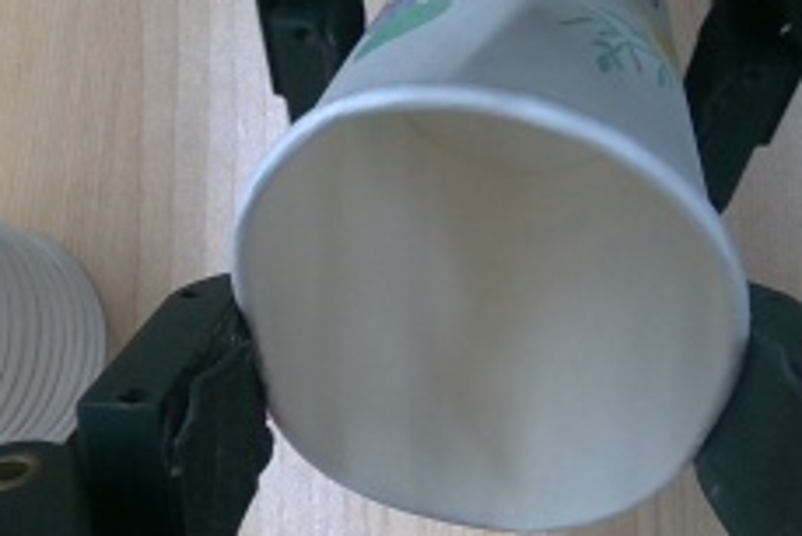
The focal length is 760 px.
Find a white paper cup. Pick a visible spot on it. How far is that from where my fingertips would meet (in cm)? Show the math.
Where the fingertips would meet: at (495, 353), depth ~ 11.2 cm
White paper cup: at (492, 289), depth ~ 10.6 cm
Forward = object depth - fingertip depth = 10.6 - 11.2 = -0.6 cm
Right of the fingertips ~ -0.1 cm
Down from the fingertips ~ -0.9 cm
Total distance = sqrt(forward**2 + right**2 + down**2) = sqrt((-0.6)**2 + (-0.1)**2 + (-0.9)**2) = 1.1 cm
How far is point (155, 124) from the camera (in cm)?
23.0
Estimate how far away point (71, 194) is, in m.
0.233
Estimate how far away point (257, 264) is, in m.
0.088
